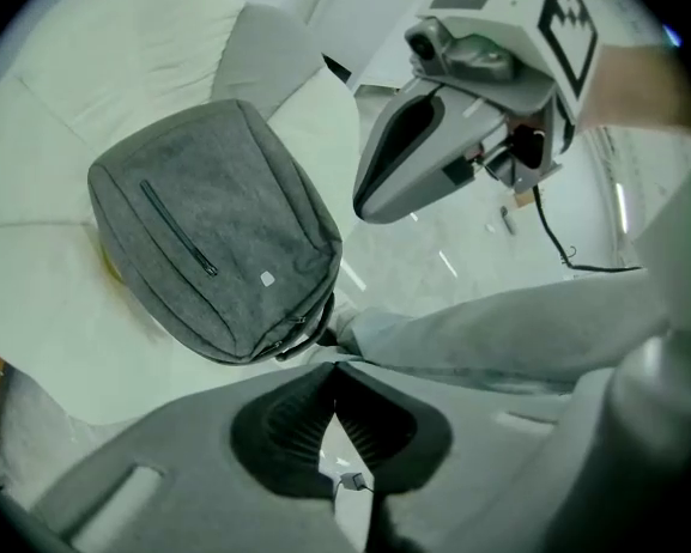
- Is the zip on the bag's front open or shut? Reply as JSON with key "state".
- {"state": "shut"}
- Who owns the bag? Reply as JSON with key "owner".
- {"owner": "can't tell from the photo"}
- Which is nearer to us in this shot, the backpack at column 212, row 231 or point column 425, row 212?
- the backpack at column 212, row 231
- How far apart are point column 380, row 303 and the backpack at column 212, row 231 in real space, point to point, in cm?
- 56.3 cm
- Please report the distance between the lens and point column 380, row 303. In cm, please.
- 64.8 cm
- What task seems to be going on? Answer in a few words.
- Handling a backpack with grippers
